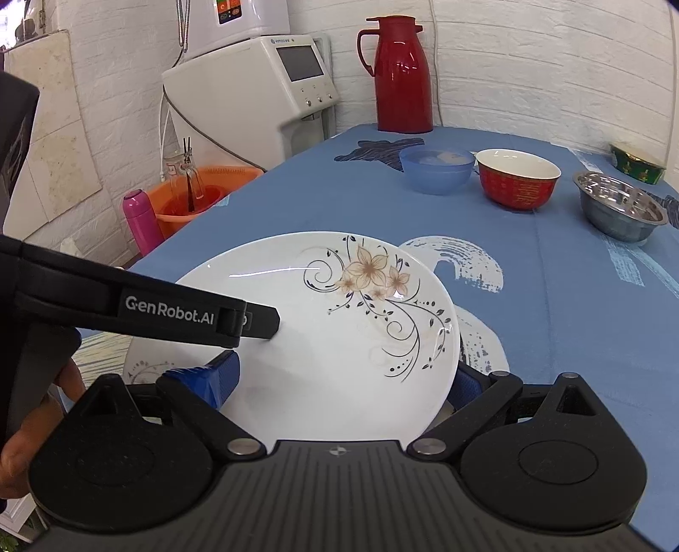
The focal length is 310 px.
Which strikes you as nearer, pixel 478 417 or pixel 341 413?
pixel 478 417

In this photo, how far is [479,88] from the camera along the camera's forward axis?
24.61 inches

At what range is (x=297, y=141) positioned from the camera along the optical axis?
76.8 centimetres

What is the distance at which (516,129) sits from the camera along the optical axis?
64.3 cm

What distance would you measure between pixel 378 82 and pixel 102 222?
2.783 ft

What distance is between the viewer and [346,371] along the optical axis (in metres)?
0.15

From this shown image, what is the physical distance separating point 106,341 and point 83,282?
22.8 centimetres

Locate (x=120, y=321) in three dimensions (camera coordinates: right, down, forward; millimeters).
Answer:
(-62, 13, 73)

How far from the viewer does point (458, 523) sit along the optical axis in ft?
0.12

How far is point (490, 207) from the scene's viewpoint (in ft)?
1.12

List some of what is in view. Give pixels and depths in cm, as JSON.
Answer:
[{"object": "white appliance", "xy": [255, 85], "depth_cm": 62.4}]

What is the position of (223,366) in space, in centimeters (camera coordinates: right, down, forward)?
(-4.4, 3.4, 11.1)

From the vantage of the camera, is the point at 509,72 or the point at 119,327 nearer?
the point at 119,327

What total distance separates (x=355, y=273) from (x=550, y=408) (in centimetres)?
13.5

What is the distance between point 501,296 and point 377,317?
12.4 cm

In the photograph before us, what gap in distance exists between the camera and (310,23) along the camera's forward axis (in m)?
0.68

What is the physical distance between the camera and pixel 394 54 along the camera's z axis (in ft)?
1.91

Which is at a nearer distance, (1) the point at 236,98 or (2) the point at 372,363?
(2) the point at 372,363
